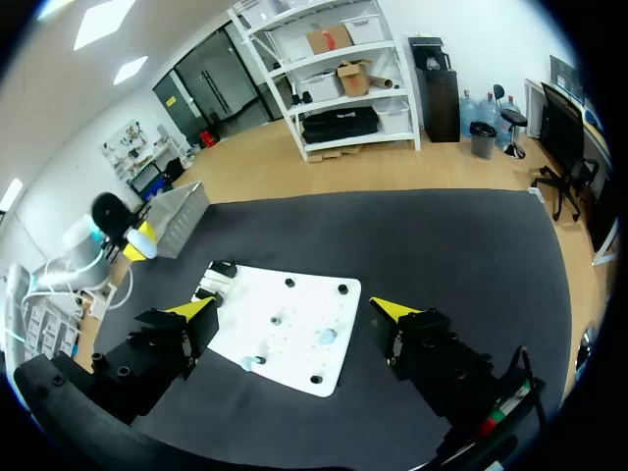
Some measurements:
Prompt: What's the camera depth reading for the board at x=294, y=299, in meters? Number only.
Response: 0.28

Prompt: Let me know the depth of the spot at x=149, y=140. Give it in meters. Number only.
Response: 3.28

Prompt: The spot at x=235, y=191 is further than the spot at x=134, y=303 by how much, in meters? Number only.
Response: 1.80

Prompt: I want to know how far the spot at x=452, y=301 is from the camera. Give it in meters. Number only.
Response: 0.20

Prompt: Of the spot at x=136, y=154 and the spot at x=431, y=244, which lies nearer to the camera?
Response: spot at x=431, y=244

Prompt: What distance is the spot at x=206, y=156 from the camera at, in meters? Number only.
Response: 3.86

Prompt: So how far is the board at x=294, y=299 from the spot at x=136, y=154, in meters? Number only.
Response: 4.63

